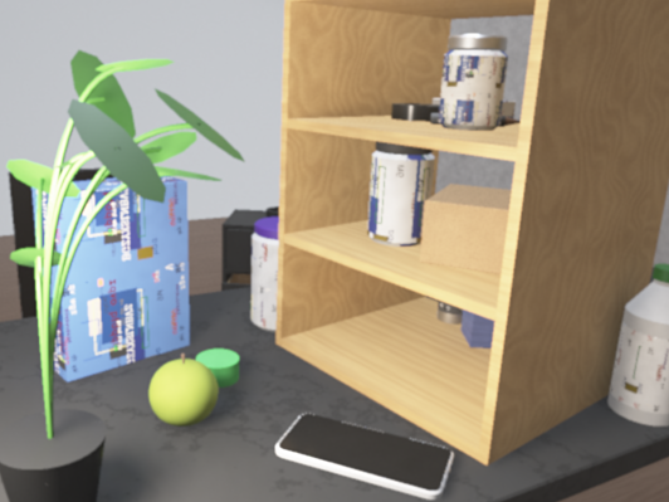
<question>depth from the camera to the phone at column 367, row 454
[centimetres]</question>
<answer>59.8</answer>
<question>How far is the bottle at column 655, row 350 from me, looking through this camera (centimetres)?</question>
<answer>68.2</answer>
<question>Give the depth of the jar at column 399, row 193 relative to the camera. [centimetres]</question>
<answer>74.1</answer>
